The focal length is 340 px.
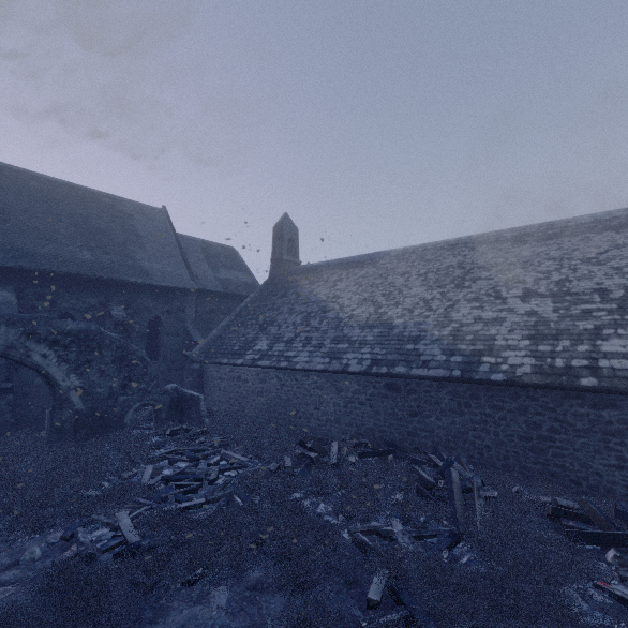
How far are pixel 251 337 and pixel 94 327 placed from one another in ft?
23.8

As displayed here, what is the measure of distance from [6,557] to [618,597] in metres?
10.3

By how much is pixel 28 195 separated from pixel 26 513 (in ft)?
56.3

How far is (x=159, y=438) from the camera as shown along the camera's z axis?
14.1 meters

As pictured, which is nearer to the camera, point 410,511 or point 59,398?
point 410,511

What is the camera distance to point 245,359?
17.0 m

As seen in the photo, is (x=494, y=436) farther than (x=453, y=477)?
Yes

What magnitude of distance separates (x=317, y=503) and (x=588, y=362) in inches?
307

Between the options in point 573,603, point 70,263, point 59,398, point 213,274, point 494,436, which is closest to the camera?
point 573,603

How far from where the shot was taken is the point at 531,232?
14760 mm

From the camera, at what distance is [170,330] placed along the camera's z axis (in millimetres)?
20587

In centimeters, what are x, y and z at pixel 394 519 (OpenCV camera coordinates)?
(174, 438, 744)

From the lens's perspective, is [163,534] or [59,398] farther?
[59,398]

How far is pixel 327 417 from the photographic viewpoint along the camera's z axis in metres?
13.6

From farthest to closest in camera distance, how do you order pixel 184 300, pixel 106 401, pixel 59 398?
pixel 184 300, pixel 106 401, pixel 59 398

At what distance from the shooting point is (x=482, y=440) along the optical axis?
32.6 feet

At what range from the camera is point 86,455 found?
34.4 feet

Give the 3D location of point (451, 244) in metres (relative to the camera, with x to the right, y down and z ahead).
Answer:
(6.93, -3.48, 16.96)

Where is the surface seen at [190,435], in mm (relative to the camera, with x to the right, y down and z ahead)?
(-4712, 4634, 13378)

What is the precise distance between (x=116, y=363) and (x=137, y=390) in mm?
1425

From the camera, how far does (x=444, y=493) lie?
27.6ft

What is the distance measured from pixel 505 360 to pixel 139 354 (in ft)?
45.0

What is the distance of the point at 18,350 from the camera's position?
11.9 meters
